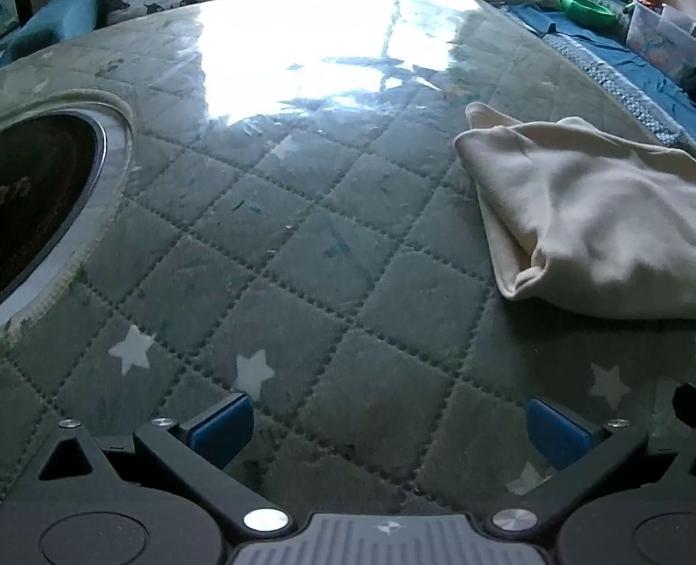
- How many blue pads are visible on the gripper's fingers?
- Two blue pads are visible on the gripper's fingers.
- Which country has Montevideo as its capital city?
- Montevideo is the capital city of Uruguay.
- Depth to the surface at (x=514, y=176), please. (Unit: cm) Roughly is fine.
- 22cm.
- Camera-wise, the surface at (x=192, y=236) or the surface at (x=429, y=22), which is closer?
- The surface at (x=192, y=236).
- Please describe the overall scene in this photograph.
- A gripper is positioned above a grey surface with a quilted diamond pattern and pale stars. A folded cream cloth rests on the right, and part of a dark, rounded object with a pale rim appears on the left. Bright light reflects off the far part of the surface, and various items are visible in the background.
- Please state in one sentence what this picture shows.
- The picture shows a gripper over a grey, star-patterned quilted surface with a folded cream cloth lying on it.
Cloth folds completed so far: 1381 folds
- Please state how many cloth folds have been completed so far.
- A total of 1381 cloth folds have been completed so far.
